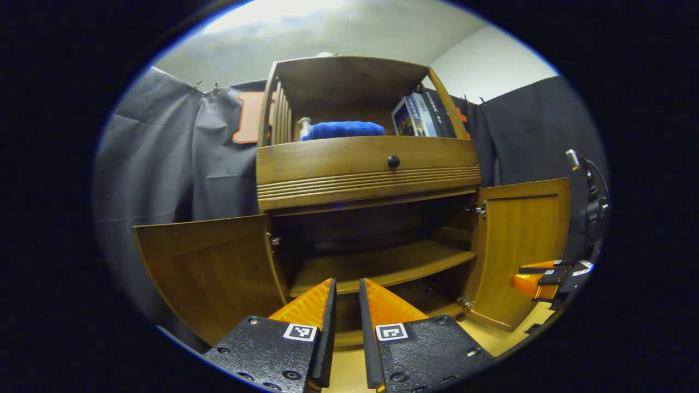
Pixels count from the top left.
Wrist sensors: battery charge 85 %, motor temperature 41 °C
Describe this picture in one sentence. A gripper with orange fingers faces a wooden cabinet that has books and a fuzzy blue item in its upper section, with dark curtains behind it.
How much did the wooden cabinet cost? I can't tell its price from the photo.
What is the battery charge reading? 85 %
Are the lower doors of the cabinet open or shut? Both lower doors are open.
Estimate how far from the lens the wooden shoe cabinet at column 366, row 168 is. 0.338 m
